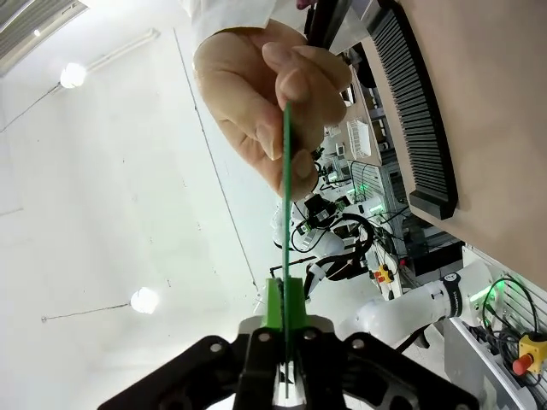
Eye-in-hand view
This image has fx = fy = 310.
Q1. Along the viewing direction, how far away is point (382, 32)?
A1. 0.58 m.

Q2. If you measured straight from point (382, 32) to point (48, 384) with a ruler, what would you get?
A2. 6.10 m.

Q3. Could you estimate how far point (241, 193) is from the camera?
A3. 5.48 m.

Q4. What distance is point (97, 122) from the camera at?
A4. 4.88 m.

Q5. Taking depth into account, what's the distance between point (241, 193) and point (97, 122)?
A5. 3.06 m.

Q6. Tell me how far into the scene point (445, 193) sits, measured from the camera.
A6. 0.56 m.

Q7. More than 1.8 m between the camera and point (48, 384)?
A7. Yes.

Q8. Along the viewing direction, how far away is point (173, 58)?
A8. 4.79 m.

